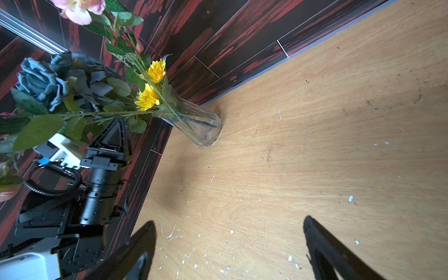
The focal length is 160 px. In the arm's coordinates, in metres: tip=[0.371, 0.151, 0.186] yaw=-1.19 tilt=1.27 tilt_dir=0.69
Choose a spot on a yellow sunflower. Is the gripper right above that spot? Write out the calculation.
Yellow sunflower: at (148, 97)
Going straight down, the gripper lands at: (325, 253)
Error right in the picture ≈ -0.227 m
Error up in the picture ≈ 0.284 m
Picture right, in the arm's axes = (cos(yaw), sin(yaw)) = (cos(-1.19), sin(-1.19)) = (0.372, -0.928)
Picture up, in the arm's axes = (-sin(yaw), cos(yaw)) = (0.928, 0.372)
Move = error right × picture right + error up × picture up = -0.227 × (0.372, -0.928) + 0.284 × (0.928, 0.372) = (0.179, 0.316) m
New position = tip + move = (0.371, 0.151) + (0.179, 0.316) = (0.550, 0.467) m
Length of the move = √(0.179² + 0.316²) = 0.363 m
Lined up (within 0.02 m)? 0.363 ≥ 0.02, so no
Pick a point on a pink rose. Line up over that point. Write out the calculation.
Pink rose: at (77, 12)
Going straight down, the gripper lands at: (325, 253)
Error right in the picture ≈ -0.132 m
Error up in the picture ≈ 0.247 m
Picture right, in the arm's axes = (cos(yaw), sin(yaw)) = (cos(-1.19), sin(-1.19)) = (0.372, -0.928)
Picture up, in the arm's axes = (-sin(yaw), cos(yaw)) = (0.928, 0.372)
Move = error right × picture right + error up × picture up = -0.132 × (0.372, -0.928) + 0.247 × (0.928, 0.372) = (0.180, 0.214) m
New position = tip + move = (0.371, 0.151) + (0.180, 0.214) = (0.551, 0.365) m
Length of the move = √(0.180² + 0.214²) = 0.280 m
Lined up already (within 0.02 m)? 0.280 ≥ 0.02, so no
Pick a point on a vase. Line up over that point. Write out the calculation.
Vase: at (198, 121)
Going straight down, the gripper lands at: (325, 253)
Error right in the picture ≈ -0.206 m
Error up in the picture ≈ 0.293 m
Picture right, in the arm's axes = (cos(yaw), sin(yaw)) = (cos(-1.19), sin(-1.19)) = (0.372, -0.928)
Picture up, in the arm's axes = (-sin(yaw), cos(yaw)) = (0.928, 0.372)
Move = error right × picture right + error up × picture up = -0.206 × (0.372, -0.928) + 0.293 × (0.928, 0.372) = (0.195, 0.300) m
New position = tip + move = (0.371, 0.151) + (0.195, 0.300) = (0.566, 0.451) m
Length of the move = √(0.195² + 0.300²) = 0.358 m
Lined up already (within 0.02 m)? 0.358 ≥ 0.02, so no
